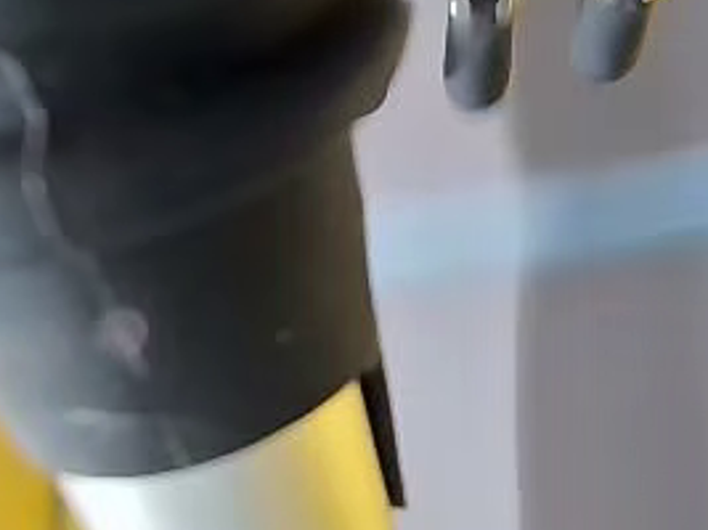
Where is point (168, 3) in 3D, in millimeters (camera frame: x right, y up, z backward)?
(-14, 20, -61)

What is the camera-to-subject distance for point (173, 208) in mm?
71

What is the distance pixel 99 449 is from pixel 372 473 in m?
0.032

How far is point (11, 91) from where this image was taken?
0.196ft

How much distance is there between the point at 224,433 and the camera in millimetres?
84

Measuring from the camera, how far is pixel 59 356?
7.3cm

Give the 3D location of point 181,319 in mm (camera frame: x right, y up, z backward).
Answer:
(-16, -5, -78)

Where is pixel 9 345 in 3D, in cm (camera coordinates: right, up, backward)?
(-2.9, -0.7, -7.1)

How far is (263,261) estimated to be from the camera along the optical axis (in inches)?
3.18

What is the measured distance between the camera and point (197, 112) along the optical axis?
0.224 ft

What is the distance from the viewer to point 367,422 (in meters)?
0.100

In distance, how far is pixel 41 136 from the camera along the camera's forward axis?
6.2 cm

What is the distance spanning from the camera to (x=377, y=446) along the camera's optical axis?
0.343 ft
